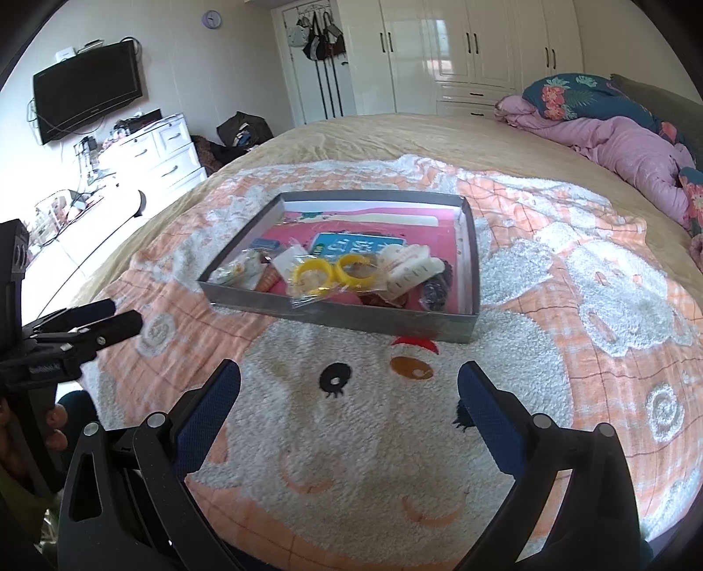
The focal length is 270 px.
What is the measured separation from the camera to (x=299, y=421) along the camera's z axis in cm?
18.6

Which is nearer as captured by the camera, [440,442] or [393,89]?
[440,442]

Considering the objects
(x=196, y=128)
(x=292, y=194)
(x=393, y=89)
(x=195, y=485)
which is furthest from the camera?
(x=393, y=89)

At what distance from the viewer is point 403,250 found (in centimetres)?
25.1

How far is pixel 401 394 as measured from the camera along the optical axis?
0.643ft

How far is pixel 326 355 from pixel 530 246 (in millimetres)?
294

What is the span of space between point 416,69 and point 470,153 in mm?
2030

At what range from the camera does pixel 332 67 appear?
240.5cm

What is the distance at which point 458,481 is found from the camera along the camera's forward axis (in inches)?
5.22

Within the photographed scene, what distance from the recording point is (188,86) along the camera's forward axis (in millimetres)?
1380

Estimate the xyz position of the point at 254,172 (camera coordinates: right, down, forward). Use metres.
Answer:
(-0.274, -0.338, 0.696)

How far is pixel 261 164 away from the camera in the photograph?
781 millimetres

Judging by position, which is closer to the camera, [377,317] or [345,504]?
[345,504]

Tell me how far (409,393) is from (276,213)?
35.6 cm

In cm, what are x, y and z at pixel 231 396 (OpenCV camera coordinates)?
(-4.8, 4.4, 9.6)

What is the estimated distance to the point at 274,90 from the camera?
2.460 meters

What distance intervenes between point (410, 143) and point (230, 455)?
0.896m

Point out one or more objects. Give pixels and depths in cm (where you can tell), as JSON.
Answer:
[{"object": "white dresser", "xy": [145, 154], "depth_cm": 104.1}, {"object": "clear bag", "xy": [334, 277]}, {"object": "shallow grey box", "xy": [334, 314], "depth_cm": 24.5}, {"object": "wall TV", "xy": [88, 108]}, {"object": "white hair clip", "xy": [411, 268], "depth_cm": 23.1}]
